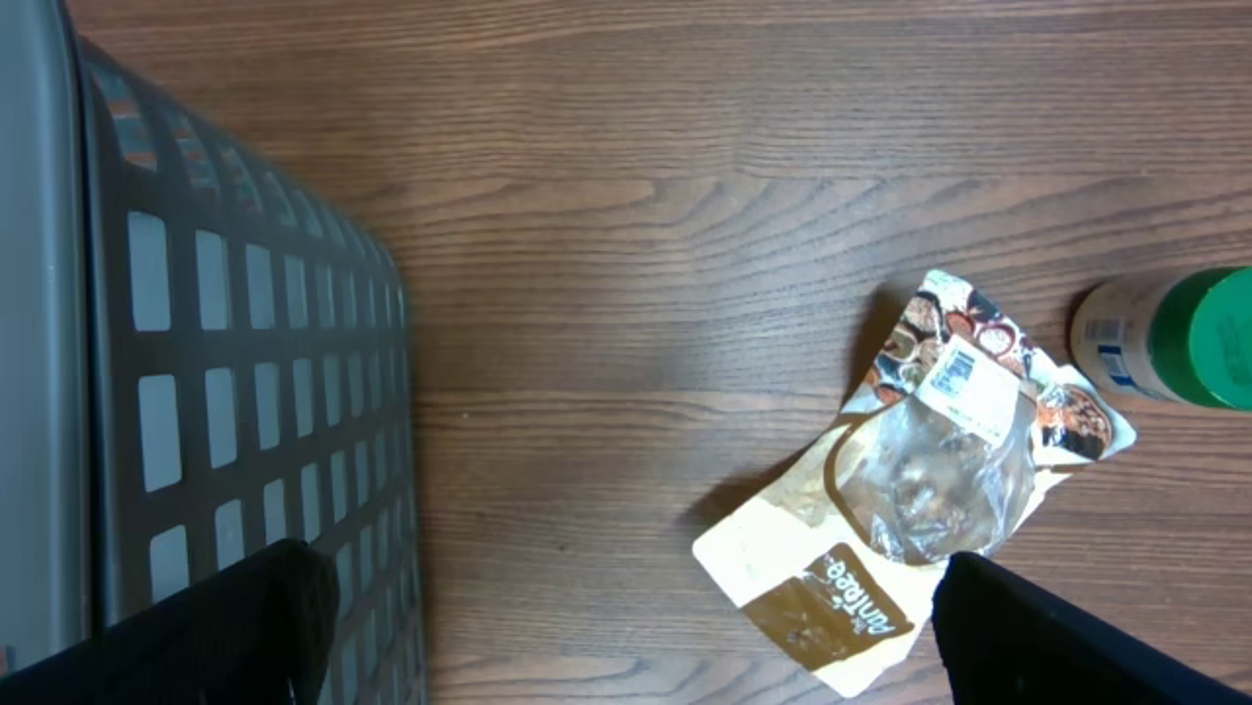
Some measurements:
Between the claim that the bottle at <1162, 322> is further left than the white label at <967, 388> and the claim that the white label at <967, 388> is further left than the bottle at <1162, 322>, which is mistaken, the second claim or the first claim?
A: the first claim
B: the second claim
A
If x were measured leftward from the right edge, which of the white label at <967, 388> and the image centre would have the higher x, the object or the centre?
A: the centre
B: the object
A
